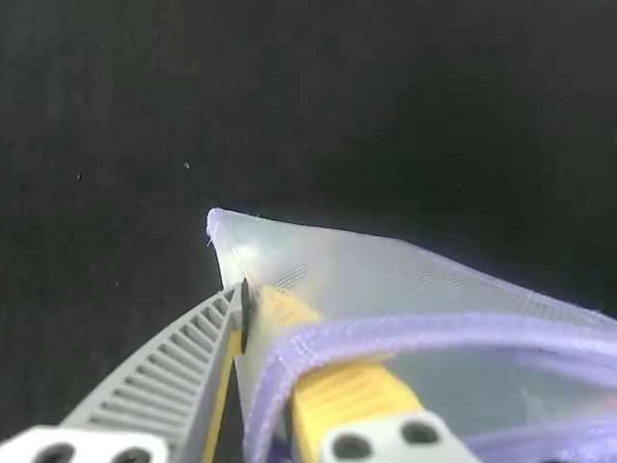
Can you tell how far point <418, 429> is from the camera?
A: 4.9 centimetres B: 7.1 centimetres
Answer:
B: 7.1 centimetres
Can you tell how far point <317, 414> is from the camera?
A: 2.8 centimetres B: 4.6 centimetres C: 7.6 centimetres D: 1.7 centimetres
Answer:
C: 7.6 centimetres
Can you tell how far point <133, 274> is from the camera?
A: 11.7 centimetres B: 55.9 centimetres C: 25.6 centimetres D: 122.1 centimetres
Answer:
C: 25.6 centimetres
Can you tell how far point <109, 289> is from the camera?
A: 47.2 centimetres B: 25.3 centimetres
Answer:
B: 25.3 centimetres
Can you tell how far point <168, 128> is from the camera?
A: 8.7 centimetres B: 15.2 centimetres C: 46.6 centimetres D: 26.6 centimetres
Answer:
D: 26.6 centimetres
